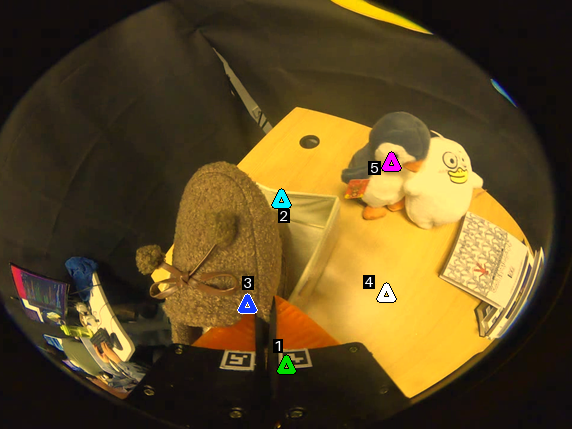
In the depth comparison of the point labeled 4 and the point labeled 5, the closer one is the point labeled 5.
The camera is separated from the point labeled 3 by 0.109m.
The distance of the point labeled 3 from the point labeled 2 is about 0.204m.
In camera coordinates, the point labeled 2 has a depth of 0.291m.
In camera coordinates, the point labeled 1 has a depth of 0.056m.
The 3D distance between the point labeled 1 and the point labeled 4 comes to 0.351m.
